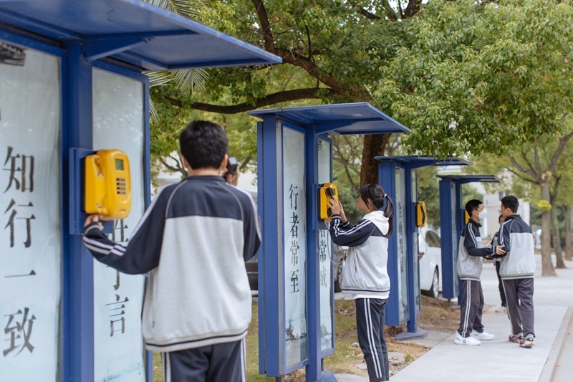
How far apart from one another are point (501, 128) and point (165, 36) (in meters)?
7.16

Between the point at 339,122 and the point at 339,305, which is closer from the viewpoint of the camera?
the point at 339,122

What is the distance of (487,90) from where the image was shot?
9.58 meters

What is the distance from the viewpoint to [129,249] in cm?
318

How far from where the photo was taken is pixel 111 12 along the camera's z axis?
10.9 feet

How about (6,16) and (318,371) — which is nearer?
(6,16)

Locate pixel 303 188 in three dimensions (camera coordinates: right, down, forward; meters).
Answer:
(0.16, -0.02, 6.70)

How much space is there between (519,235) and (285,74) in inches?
235

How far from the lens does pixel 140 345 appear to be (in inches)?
174

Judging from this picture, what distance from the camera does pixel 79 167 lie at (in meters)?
3.75

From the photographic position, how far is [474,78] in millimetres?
9570

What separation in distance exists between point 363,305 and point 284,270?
0.74m

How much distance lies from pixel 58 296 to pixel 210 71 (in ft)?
27.2

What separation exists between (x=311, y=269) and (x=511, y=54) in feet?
14.7

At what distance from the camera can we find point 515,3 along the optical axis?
10.0 m

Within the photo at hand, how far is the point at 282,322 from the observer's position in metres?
6.12

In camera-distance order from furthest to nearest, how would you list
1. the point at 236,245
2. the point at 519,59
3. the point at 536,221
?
the point at 536,221
the point at 519,59
the point at 236,245

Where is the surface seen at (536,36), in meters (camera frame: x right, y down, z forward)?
(3.34, -2.07, 9.62)

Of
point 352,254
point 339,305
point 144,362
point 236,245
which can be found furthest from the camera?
point 339,305

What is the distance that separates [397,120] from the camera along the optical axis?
370 inches

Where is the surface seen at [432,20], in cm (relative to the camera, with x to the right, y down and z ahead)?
(214, -250, 1052)

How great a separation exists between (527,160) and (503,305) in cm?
1229
